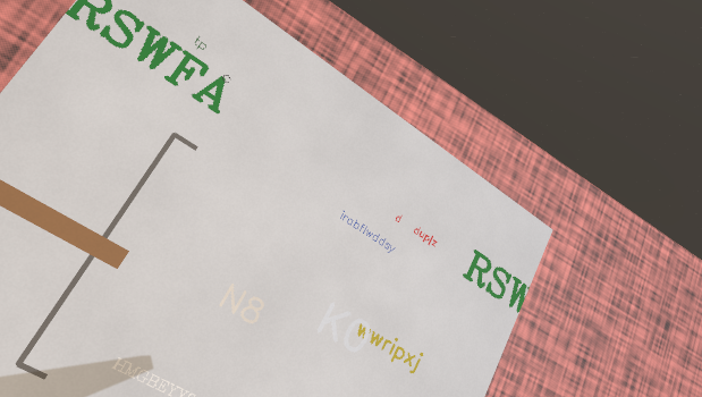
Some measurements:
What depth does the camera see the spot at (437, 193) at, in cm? ~22.8 cm
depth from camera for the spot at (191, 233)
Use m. ~0.187 m
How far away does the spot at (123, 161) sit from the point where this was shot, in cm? ~18.2 cm
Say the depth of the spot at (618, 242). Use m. ~0.264 m
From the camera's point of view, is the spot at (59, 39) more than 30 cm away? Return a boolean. false
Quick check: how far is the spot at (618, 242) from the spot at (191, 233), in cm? ~20.3 cm
